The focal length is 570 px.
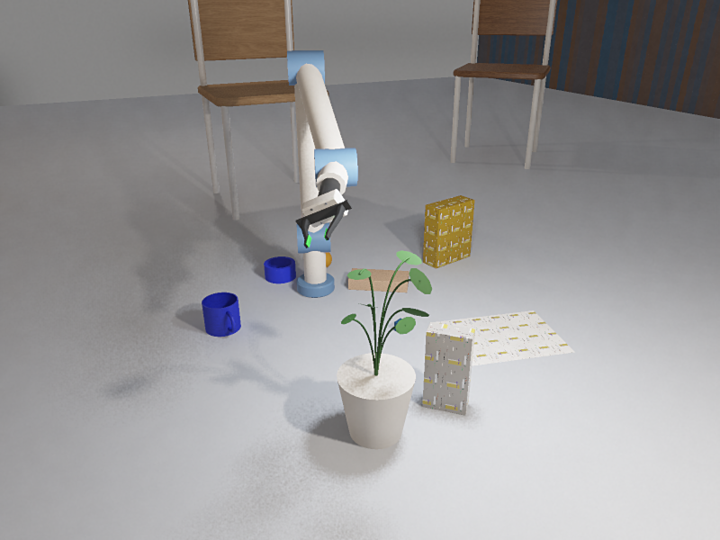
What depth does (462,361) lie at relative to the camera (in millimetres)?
1121

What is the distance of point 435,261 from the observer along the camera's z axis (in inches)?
71.19

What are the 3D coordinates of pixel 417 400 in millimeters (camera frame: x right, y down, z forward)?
(122, 277, 1219)

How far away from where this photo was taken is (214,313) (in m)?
1.43

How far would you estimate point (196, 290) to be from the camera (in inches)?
66.57

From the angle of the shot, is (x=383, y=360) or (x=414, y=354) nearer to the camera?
(x=383, y=360)

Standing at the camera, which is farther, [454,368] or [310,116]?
[310,116]

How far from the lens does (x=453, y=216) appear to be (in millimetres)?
1780

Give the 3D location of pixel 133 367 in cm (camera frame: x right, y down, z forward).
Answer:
(-52.8, 22.8, 133.4)

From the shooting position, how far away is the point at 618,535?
2.975 feet

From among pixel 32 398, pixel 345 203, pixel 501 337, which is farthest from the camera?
pixel 501 337

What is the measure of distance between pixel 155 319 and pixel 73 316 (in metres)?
0.23

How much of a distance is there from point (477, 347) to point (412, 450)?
1.309 ft

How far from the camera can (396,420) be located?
1057 mm

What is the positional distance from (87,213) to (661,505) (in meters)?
2.19

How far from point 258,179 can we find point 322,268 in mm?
1245

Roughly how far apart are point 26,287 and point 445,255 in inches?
50.46

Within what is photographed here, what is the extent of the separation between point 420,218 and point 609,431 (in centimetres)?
125.5

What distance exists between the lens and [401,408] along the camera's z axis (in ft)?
3.43

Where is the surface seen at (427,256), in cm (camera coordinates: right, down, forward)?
(21.5, -4.2, 183.4)

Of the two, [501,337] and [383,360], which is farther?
[501,337]

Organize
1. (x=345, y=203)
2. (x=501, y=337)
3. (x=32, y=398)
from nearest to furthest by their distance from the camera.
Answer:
(x=345, y=203), (x=32, y=398), (x=501, y=337)

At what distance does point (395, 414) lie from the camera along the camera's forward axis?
1044 mm
